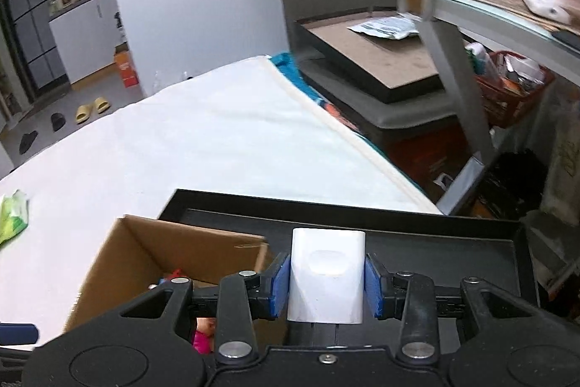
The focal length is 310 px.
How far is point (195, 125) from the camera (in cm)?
48.8
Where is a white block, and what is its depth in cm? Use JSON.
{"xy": [326, 258], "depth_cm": 12.3}
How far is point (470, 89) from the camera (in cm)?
39.6
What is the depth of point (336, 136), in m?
0.429
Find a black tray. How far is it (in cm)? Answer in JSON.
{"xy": [447, 249], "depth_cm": 29.0}
